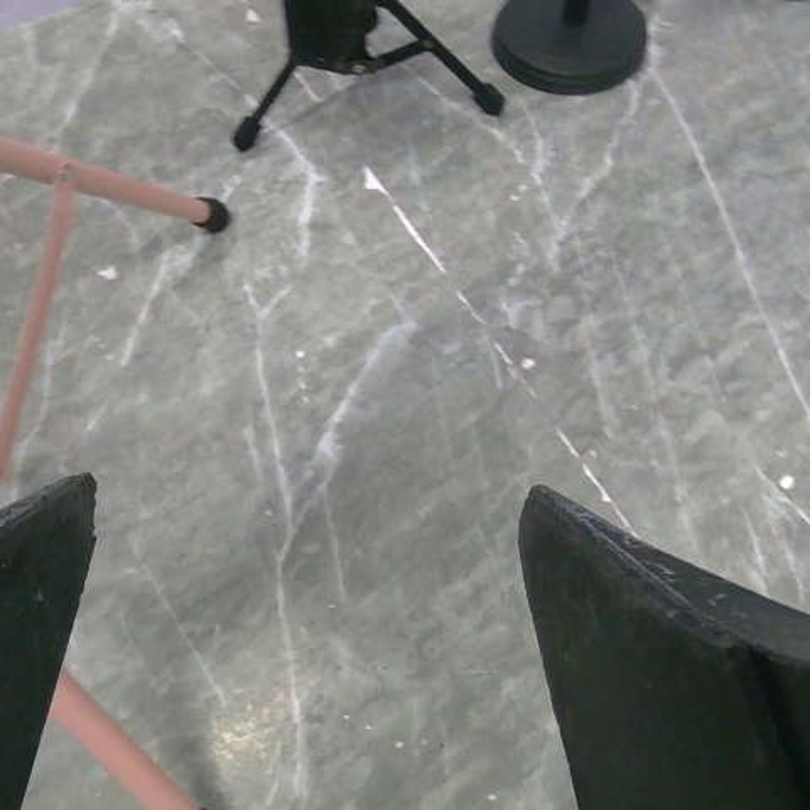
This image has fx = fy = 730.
How far is the small tripod stand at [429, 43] from the end of the gripper fingers in inches? Use a full sentence. Answer: The straight-line distance between the gripper tips and the small tripod stand is 16.2 in.
